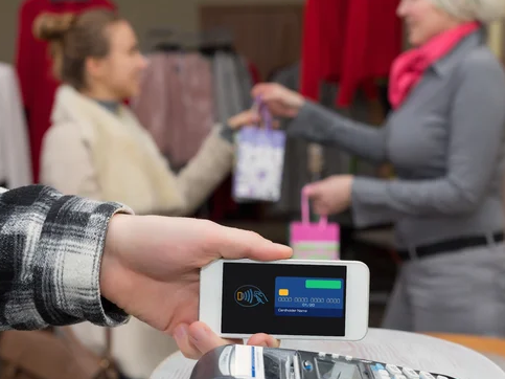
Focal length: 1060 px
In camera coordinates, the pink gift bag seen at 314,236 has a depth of 2.38 m.
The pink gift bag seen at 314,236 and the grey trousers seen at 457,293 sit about 0.39 m from each other.
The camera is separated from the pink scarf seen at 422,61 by 2.61 m.
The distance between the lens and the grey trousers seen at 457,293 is 2.51 m.
